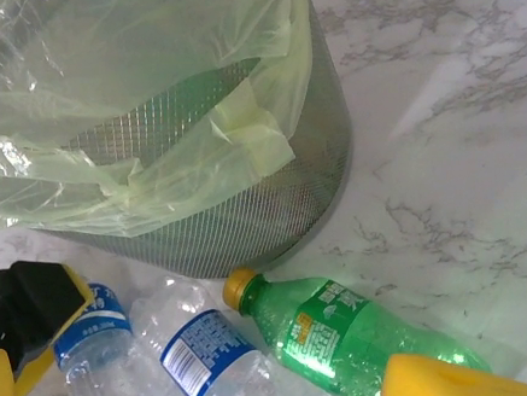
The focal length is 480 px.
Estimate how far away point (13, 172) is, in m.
0.138
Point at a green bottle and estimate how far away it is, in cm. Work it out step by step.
Pixel: (352, 341)
Edges: (326, 392), (370, 300)
Size in the image = √((370 − 326)² + (392 − 300)²) = 102 px
Physical size ≈ 5.9 cm
Depth = focal length × physical size ÷ size in the image = 480 × 5.9 ÷ 102 = 27.8 cm
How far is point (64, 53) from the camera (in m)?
0.121
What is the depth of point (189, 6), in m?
0.142
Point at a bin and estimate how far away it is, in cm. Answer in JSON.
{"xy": [280, 203], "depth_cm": 28.8}
